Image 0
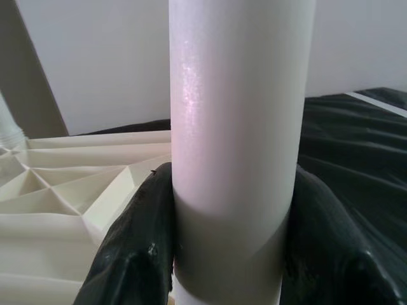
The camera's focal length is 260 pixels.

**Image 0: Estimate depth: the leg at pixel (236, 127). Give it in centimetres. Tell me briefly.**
Close to 5.9 cm.

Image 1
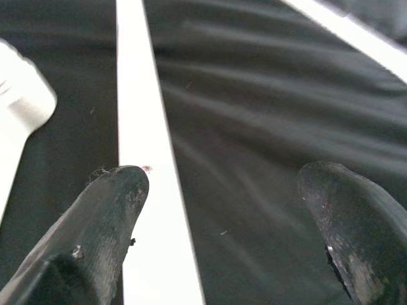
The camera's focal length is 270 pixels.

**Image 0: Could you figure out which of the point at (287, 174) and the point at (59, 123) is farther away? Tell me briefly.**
It would be the point at (59, 123).

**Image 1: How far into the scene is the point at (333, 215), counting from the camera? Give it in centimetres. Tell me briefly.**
Maybe 7.7 cm.

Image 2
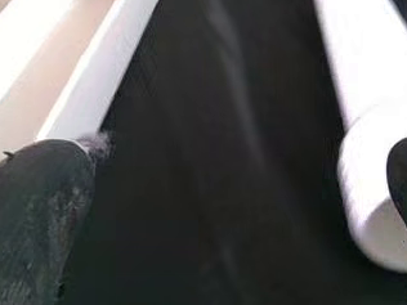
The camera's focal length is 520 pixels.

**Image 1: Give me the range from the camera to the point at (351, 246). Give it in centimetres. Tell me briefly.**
The point at (351, 246) sits about 6.8 cm away.

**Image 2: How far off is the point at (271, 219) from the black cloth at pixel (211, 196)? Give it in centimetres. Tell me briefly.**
Straight line: 2.2 cm.

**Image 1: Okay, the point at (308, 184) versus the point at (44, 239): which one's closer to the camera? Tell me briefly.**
The point at (44, 239), it seems.

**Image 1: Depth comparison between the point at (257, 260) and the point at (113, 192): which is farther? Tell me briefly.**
the point at (257, 260)

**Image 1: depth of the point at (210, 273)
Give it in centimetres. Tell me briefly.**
The point at (210, 273) sits about 15.8 cm away.

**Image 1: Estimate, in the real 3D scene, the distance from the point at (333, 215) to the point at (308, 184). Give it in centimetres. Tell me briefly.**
Roughly 1.8 cm in a straight line.

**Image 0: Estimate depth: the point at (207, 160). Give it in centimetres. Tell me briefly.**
Estimated at 6.2 cm.

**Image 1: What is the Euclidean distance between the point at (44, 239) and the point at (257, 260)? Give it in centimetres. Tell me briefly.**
The distance is about 13.1 cm.

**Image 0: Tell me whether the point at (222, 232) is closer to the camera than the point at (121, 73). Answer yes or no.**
Yes.

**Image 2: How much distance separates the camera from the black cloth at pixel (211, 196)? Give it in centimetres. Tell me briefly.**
About 17.9 cm from the camera.

